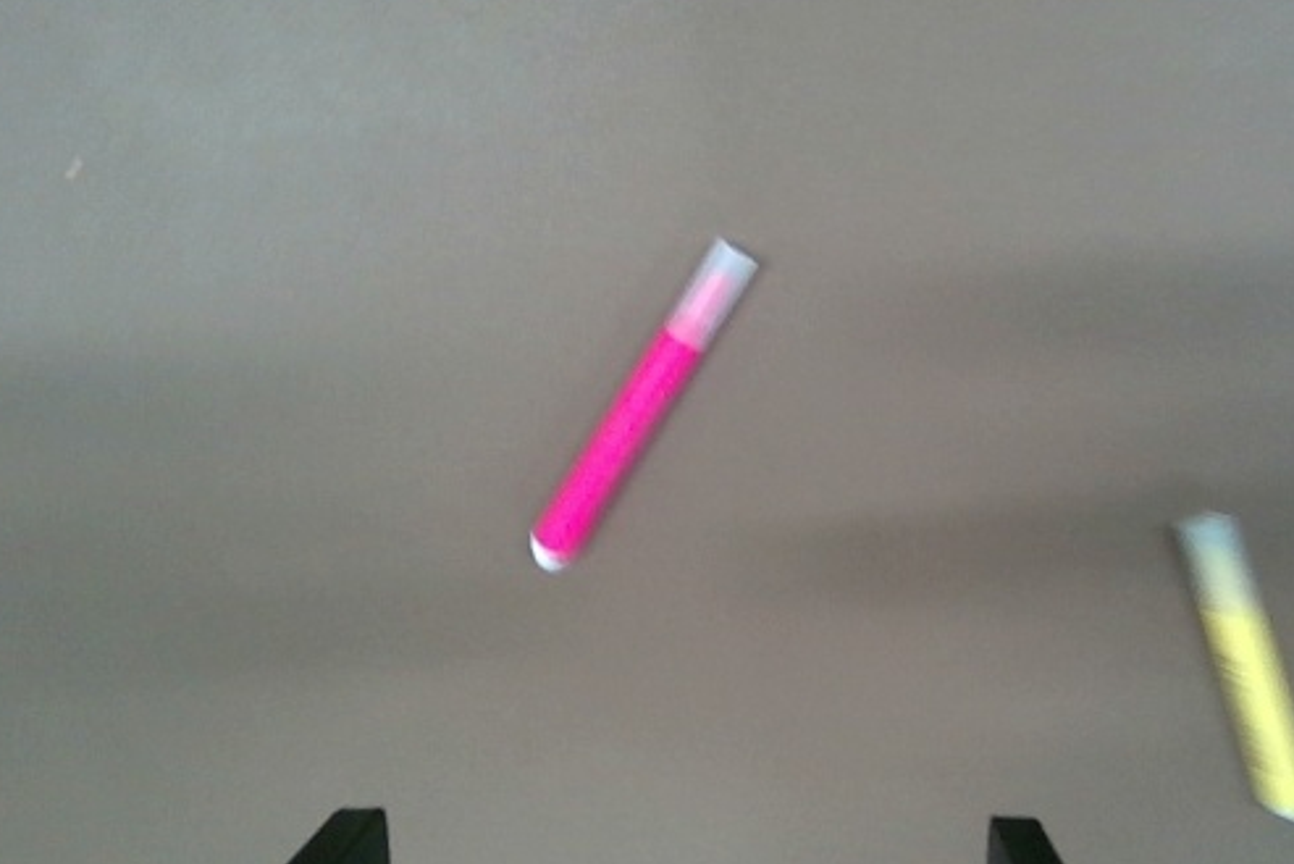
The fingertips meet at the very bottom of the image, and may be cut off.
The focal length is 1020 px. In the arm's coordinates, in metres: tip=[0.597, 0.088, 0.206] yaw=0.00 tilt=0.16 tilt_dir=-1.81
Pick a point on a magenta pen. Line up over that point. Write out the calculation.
Magenta pen: at (725, 269)
Going straight down, the gripper lands at: (751, 474)
Error right in the image ≈ -0.007 m
Error up in the image ≈ 0.074 m
Image right, in the arm's axes = (cos(yaw), sin(yaw)) = (cos(0.00), sin(0.00)) = (1.000, 0.000)
Image up, in the arm's axes = (-sin(yaw), cos(yaw)) = (0.000, 1.000)
Move = error right × image right + error up × image up = -0.007 × (1.000, 0.000) + 0.074 × (0.000, 1.000) = (-0.007, 0.074) m
Goal = tip + move = (0.597, 0.088) + (-0.007, 0.074) = (0.590, 0.162) m
Length of the move = √((-0.007)² + 0.074²) = 0.074 m
Already lined up (within 0.02 m)? 0.074 ≥ 0.02, so no
